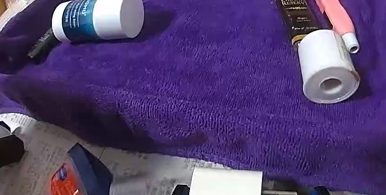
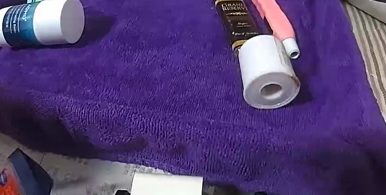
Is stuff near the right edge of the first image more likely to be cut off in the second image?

no

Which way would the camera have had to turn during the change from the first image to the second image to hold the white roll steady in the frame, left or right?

left

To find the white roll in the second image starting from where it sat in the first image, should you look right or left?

left

